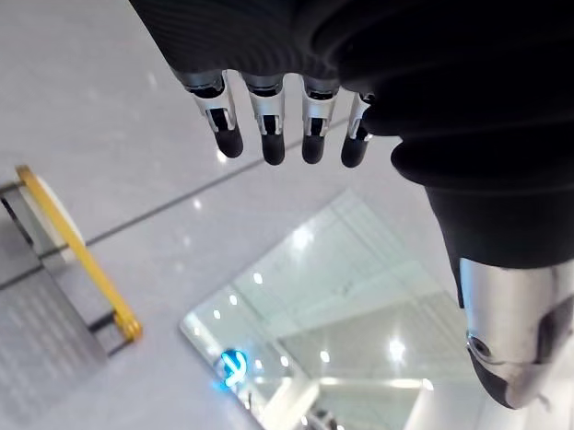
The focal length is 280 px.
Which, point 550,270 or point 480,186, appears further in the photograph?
point 550,270

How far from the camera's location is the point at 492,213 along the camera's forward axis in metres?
0.07

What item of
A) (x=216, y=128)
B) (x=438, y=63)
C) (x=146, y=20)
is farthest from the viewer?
(x=216, y=128)

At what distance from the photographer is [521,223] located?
6.9 cm

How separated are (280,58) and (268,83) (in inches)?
2.00

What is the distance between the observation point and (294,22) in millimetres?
64

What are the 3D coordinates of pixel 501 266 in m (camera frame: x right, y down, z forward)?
(0.063, 0.015, 0.080)

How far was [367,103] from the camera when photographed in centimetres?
13.3

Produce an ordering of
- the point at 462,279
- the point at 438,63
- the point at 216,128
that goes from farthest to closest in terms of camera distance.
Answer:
the point at 216,128 → the point at 462,279 → the point at 438,63

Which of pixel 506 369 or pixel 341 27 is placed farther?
pixel 506 369

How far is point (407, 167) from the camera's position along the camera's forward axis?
73 millimetres

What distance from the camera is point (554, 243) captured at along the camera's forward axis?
0.08 meters

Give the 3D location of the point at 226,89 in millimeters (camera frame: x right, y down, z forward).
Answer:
(-27, -55, 127)

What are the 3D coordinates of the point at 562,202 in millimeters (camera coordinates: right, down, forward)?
(74, -3, 73)

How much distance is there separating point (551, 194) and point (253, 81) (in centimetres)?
10.7

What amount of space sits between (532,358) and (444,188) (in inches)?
4.14

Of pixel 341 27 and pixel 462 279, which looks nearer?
pixel 341 27

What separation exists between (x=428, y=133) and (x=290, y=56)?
4.1 centimetres

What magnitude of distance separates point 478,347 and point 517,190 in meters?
0.10

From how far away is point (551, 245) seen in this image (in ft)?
0.27

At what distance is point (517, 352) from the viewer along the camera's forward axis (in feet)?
0.38

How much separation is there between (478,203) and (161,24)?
0.09 metres

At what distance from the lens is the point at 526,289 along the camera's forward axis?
0.09 m
